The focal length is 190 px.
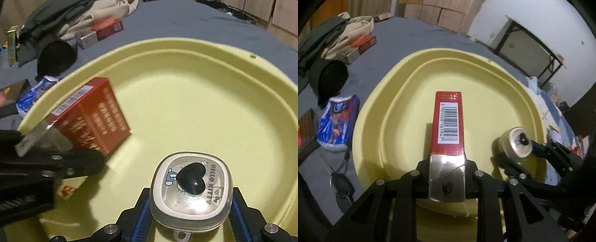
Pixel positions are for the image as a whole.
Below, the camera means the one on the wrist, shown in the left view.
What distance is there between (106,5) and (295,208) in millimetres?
473

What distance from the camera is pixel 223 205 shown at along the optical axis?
83 mm

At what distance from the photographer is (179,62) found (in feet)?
0.71

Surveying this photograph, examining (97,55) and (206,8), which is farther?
(206,8)

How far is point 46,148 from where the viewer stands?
4.13 inches

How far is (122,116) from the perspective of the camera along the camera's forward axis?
0.526 ft

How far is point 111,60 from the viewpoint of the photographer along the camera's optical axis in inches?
8.65

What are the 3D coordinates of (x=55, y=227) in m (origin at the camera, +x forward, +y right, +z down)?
(0.118, -0.077, 0.076)

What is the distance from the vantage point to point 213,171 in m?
0.10

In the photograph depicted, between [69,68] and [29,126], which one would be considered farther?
[69,68]

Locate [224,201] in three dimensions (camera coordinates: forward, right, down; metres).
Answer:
(0.084, 0.037, 0.040)

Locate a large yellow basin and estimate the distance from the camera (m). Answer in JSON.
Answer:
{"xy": [296, 130], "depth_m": 0.118}

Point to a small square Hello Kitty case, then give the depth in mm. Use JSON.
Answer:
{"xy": [191, 192], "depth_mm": 90}

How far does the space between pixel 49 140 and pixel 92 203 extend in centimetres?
6.3

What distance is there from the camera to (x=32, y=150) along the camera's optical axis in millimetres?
93

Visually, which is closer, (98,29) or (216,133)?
(216,133)

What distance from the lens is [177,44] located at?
0.22 m

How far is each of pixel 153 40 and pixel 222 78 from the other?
0.10 m

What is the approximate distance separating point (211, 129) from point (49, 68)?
10.47 inches
